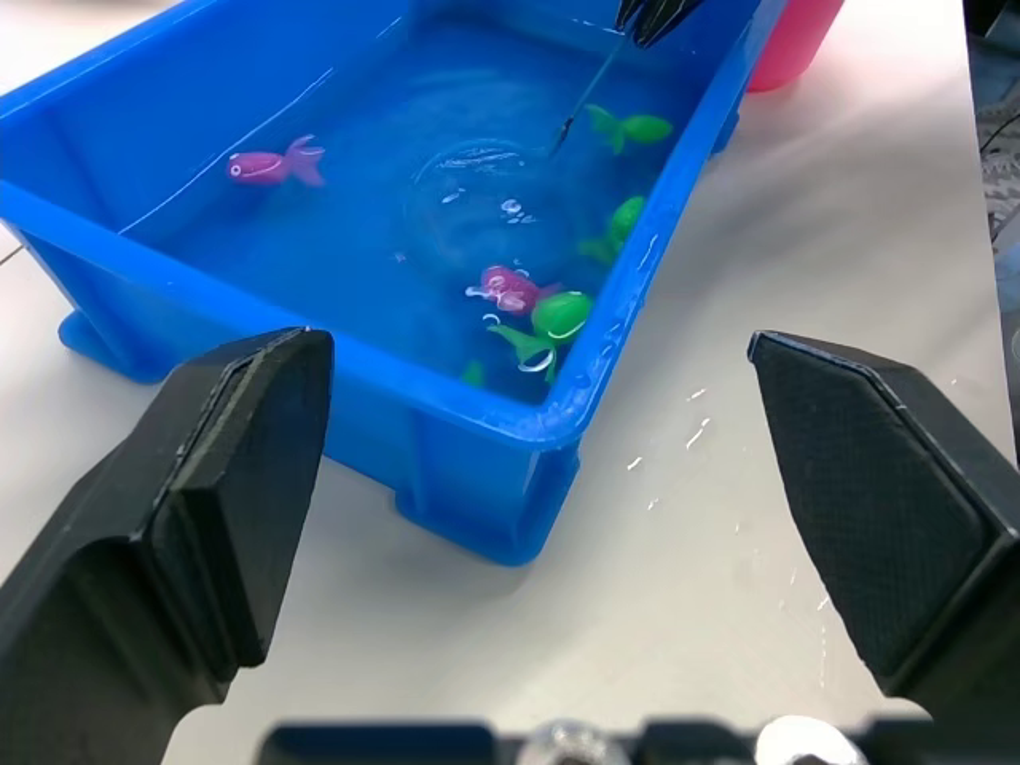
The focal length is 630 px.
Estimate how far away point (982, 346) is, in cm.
26.5
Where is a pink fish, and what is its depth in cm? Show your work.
Location: (260, 168)
Edge pixels: (230, 160), (319, 160)
Size in the image = 319 − 230 = 89 px
Physical size ≈ 3.6 cm
Depth = focal length × physical size ÷ size in the image = 630 × 3.6 ÷ 89 = 25.5 cm
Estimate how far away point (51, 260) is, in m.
0.167
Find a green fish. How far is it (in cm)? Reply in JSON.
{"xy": [646, 128], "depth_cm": 29.3}
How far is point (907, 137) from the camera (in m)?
0.355
